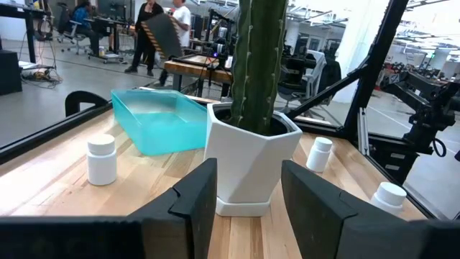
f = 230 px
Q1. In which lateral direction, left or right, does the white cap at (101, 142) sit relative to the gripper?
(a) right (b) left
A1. b

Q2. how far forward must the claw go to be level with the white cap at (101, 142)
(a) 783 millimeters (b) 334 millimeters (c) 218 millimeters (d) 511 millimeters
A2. c

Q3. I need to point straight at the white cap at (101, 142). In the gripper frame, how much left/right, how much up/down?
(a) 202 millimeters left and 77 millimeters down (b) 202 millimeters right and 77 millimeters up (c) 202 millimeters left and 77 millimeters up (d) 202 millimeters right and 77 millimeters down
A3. a

